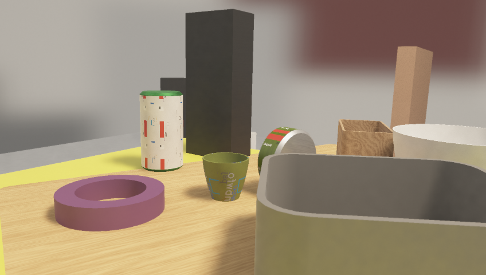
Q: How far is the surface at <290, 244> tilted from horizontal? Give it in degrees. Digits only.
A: 90
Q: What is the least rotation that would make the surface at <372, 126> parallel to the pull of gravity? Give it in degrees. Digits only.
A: 0
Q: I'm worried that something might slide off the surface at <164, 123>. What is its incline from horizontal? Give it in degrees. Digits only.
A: 90
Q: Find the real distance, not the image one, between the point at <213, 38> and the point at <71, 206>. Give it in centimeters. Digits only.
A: 38
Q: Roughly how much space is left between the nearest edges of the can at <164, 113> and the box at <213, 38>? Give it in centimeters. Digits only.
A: 7
